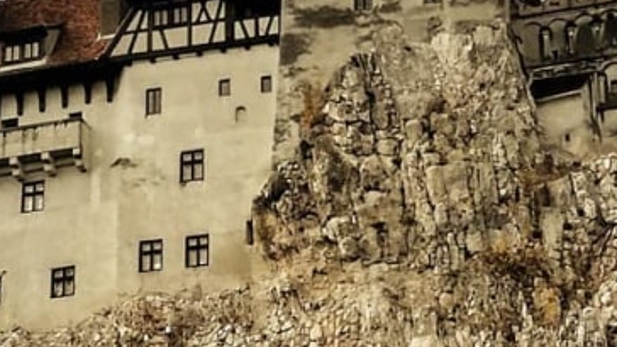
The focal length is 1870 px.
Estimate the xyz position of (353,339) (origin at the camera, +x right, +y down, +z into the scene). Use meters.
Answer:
(1.27, 4.72, 53.03)

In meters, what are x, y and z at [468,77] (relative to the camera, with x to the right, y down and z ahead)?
(4.83, -2.92, 56.35)

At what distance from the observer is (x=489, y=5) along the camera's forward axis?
189 feet

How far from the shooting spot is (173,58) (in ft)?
196

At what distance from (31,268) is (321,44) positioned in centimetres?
1130

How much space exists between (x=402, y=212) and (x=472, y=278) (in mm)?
3254

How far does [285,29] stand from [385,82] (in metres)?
3.83

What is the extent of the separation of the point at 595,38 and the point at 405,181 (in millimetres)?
7734

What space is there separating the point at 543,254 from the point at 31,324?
52.1ft

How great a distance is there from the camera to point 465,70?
185 feet

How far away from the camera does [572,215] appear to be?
5359 cm

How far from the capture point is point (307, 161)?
184 feet

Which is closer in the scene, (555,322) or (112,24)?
(555,322)

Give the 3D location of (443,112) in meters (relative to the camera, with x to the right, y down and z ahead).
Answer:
(4.04, -1.83, 56.09)

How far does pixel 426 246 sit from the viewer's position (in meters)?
54.1

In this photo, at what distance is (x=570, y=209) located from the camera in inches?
2115

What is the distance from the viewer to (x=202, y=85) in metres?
59.1

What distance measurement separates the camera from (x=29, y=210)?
59.3 metres

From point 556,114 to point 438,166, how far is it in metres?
4.20
